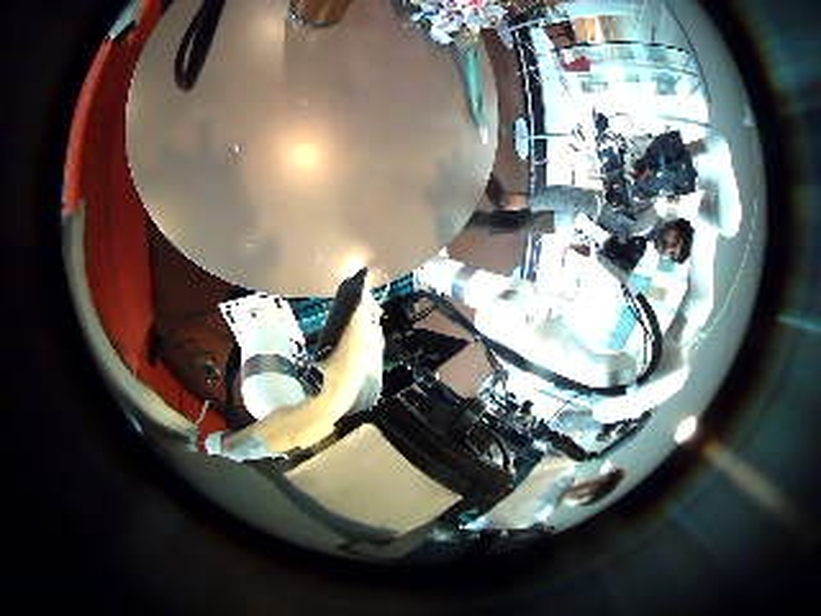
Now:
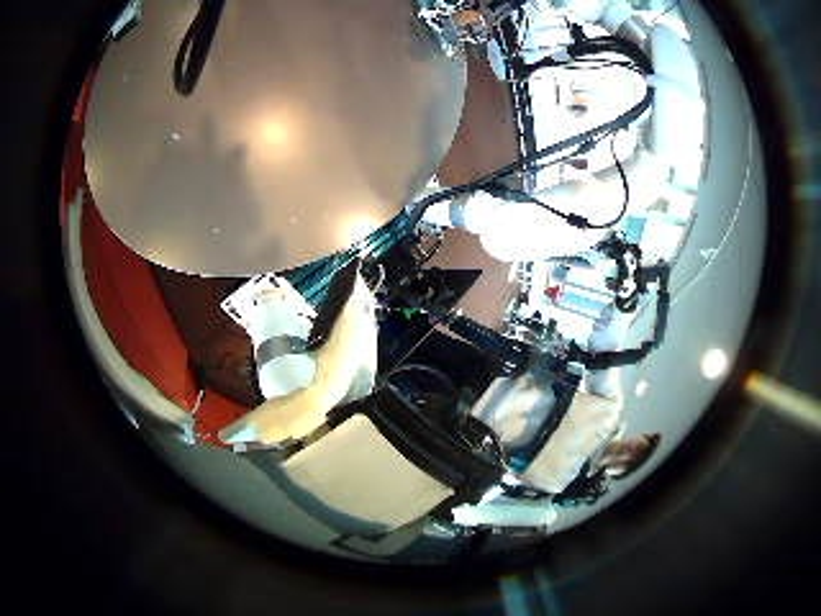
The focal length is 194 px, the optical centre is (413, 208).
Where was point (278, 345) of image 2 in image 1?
[269, 361]
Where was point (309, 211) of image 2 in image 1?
[333, 254]
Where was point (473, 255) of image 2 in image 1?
[463, 327]
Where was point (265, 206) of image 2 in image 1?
[298, 238]
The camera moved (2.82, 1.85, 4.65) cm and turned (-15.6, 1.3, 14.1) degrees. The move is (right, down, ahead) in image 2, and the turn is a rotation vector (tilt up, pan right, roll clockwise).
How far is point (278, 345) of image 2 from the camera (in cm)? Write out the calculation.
Match in image 1: (269, 361)
Lens distortion: too large to triangulate
Depth by eye ~ 19.3 cm
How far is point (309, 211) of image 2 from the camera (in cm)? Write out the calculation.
Match in image 1: (333, 254)
Lens distortion: too large to triangulate
Depth by eye ~ 27.0 cm
